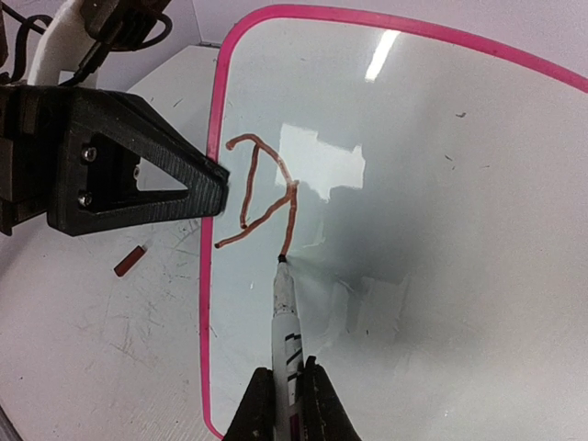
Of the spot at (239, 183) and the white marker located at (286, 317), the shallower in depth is the white marker located at (286, 317).
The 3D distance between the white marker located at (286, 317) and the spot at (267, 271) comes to 0.042m.
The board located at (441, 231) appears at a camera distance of 0.117m.
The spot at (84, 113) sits 0.109m from the camera.
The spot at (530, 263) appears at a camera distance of 0.110m.
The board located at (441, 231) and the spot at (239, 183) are 0.087m apart.
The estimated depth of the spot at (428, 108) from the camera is 0.103m.
